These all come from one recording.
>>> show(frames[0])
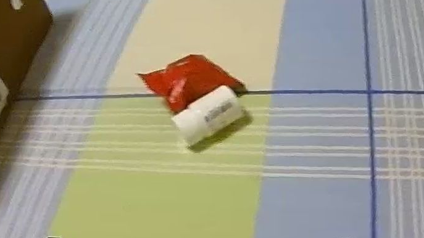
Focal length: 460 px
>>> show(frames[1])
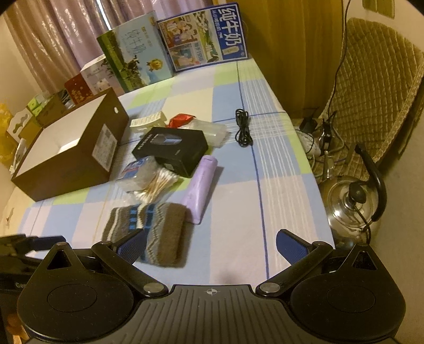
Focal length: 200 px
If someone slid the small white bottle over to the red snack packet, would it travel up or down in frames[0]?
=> up
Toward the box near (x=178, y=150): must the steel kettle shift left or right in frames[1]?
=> left
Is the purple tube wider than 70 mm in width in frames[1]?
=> no
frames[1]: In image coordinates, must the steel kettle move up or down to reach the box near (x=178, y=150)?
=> up
